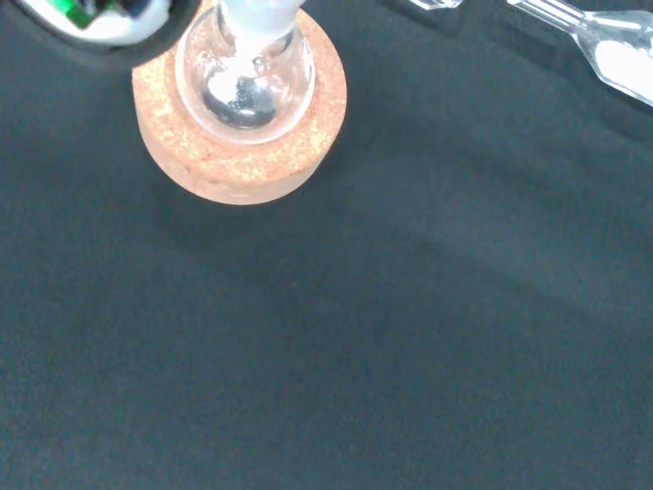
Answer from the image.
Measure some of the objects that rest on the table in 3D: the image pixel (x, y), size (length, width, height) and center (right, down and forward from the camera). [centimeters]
- round cork stand: [210, 167]; [7.8, 5.8, 3.1]; [-3.0, -4.6, 24.2] cm

